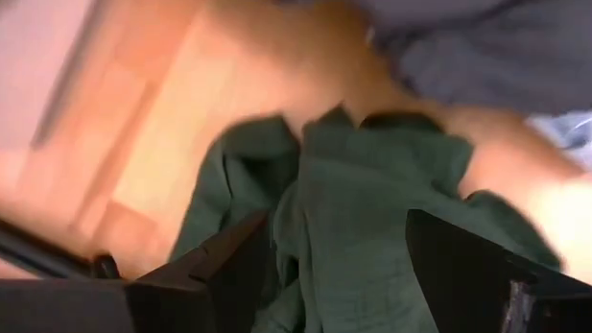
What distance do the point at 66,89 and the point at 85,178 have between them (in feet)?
0.251

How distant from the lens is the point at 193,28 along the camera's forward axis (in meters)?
0.265

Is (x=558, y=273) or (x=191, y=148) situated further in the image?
(x=191, y=148)

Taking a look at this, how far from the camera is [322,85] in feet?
0.882

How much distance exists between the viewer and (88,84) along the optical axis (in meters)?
0.266

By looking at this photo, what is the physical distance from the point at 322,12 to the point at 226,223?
7.78 inches

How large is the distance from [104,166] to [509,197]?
363 millimetres

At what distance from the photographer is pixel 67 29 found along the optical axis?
9.39 inches

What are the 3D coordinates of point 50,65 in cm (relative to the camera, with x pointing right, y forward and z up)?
(-18.5, 23.6, 7.6)

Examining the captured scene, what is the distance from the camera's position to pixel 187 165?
10.78 inches

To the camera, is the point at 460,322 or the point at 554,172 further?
the point at 554,172

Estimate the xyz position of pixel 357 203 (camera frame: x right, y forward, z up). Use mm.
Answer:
(41, 207, -25)

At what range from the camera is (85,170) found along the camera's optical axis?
27.4 centimetres

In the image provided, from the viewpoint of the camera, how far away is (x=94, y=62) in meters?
0.262

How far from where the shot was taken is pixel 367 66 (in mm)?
267

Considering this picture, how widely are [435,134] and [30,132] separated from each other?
0.313m

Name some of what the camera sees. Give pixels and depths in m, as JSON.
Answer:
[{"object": "green cloth", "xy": [351, 233], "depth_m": 0.201}]
